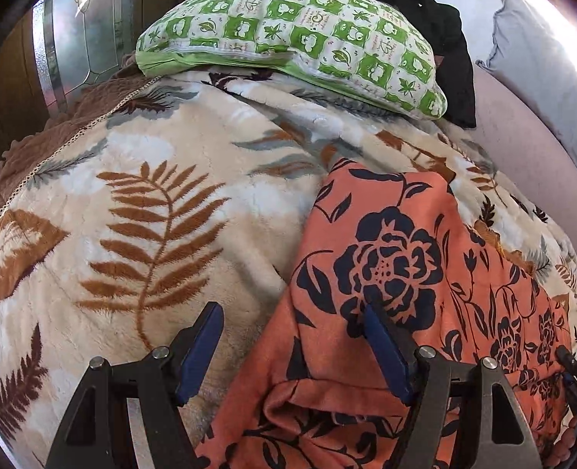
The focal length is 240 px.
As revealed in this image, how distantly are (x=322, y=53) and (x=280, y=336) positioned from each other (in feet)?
1.050

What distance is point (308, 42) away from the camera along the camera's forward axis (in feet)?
0.757

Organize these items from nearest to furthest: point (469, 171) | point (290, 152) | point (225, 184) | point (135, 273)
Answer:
point (135, 273) → point (225, 184) → point (290, 152) → point (469, 171)

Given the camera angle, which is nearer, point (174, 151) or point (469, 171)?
point (174, 151)

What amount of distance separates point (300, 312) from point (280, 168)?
131 millimetres

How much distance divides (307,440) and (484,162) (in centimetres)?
50.5

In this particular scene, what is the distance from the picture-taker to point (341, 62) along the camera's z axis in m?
0.242

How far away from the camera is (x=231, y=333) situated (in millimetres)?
119

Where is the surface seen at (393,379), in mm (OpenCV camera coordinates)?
(39, 53, 69)

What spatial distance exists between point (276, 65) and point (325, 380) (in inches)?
14.59

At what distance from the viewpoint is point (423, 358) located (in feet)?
0.211

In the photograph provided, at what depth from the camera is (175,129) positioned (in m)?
0.225

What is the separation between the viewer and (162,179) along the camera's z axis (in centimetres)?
18.1

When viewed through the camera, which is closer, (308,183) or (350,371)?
(350,371)

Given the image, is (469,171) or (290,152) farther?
(469,171)

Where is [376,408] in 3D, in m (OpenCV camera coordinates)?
(0.040, 0.079, 0.080)

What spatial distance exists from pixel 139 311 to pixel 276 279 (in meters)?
0.086

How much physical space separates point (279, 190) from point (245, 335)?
0.114 m

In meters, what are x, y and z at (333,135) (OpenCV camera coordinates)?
(0.050, -0.111, 0.245)

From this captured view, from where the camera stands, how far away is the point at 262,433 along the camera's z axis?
0.083 meters

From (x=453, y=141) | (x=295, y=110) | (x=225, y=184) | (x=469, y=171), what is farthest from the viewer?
(x=453, y=141)

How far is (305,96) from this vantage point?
0.293 metres

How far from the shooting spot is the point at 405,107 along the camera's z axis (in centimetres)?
27.0
